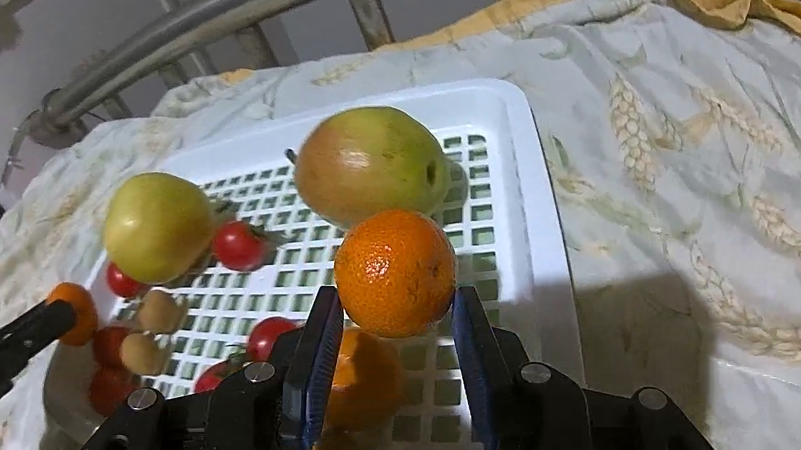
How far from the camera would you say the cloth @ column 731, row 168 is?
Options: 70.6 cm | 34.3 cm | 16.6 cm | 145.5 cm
16.6 cm
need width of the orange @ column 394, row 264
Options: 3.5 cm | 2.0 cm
3.5 cm
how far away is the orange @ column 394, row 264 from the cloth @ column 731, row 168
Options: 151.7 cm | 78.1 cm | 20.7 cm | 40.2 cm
20.7 cm
